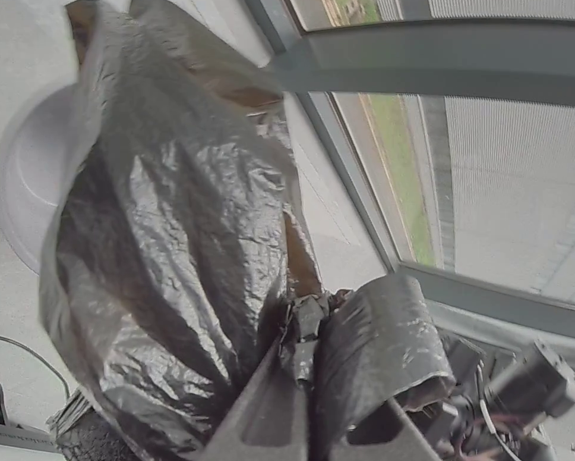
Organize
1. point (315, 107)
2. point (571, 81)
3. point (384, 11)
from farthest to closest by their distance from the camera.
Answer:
1. point (315, 107)
2. point (384, 11)
3. point (571, 81)

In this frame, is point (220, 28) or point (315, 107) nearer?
point (220, 28)

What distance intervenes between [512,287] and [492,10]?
1573mm

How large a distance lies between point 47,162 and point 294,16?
628 mm

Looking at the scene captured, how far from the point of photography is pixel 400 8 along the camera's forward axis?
50.6 centimetres

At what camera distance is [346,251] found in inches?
52.15

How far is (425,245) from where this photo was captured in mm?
1522

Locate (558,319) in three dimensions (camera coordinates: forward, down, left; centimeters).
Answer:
(127.7, 54.6, -139.9)

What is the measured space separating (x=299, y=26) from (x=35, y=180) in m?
0.67

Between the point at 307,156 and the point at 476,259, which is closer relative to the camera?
the point at 307,156

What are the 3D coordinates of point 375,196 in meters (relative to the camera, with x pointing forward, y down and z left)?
(1.287, -0.139, -0.379)

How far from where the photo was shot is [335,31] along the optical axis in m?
0.62

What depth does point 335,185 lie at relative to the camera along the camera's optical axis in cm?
109.0

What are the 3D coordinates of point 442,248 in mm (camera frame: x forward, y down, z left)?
(1466, 116, -779)

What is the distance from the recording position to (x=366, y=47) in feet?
1.77

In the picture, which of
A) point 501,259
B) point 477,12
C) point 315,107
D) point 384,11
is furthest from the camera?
point 501,259

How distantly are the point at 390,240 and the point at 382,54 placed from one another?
121.2cm

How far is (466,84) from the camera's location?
1.389 ft

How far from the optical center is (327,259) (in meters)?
1.22

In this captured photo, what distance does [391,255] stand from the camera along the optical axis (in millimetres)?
1671

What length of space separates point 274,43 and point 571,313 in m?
1.88

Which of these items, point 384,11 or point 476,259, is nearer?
point 384,11

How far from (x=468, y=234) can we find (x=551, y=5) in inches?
42.98
